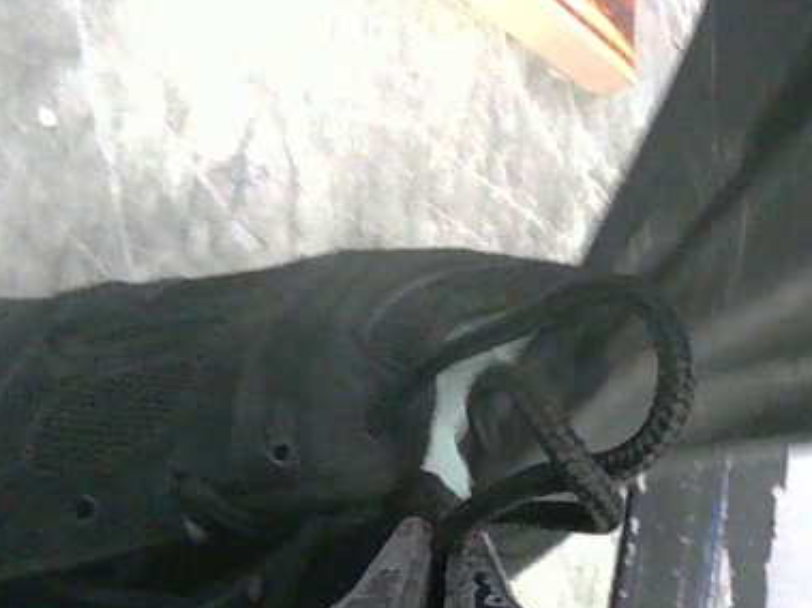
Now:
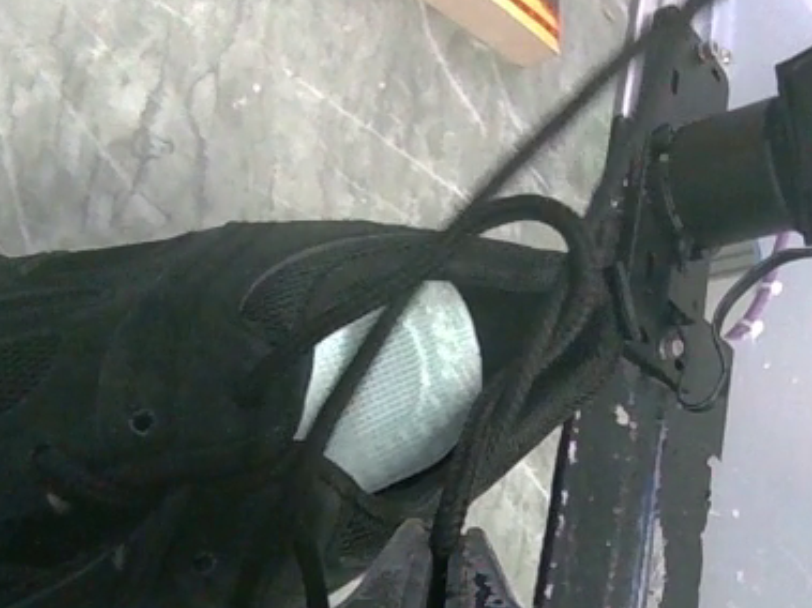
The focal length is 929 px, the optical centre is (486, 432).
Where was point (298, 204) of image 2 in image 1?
[385, 230]
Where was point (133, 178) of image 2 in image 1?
[230, 204]
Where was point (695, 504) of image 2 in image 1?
[760, 534]
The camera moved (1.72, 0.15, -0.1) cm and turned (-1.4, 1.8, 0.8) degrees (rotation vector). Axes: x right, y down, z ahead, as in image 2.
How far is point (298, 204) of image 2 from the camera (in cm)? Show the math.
Match in image 1: (385, 230)
Lens distortion: small
Without the rotation = (385, 230) rotated by (1.4, -1.8, -0.8) degrees = (352, 207)
Shift in x = 352 - 298 = 54 px
Pixels from centre = 352 - 486 = -134 px
Depth = (focal length × move right - pixels from centre × move ahead) / shift = (929 × 1.72 - (-134) × (-0.1)) / 54 = (1597.88 - 13.4) / 54 = 1584.48 / 54 = 29.3 cm
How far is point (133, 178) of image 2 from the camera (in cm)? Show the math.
Match in image 1: (230, 204)
Lens distortion: small
Without the rotation = (230, 204) rotated by (1.4, -1.8, -0.8) degrees = (193, 181)
Shift in x = 193 - 133 = 60 px
Pixels from centre = 193 - 486 = -293 px
Depth = (focal length × move right - pixels from centre × move ahead) / shift = (929 × 1.72 - (-293) × (-0.1)) / 60 = (1597.88 - 29.3) / 60 = 1568.58 / 60 = 26.1 cm
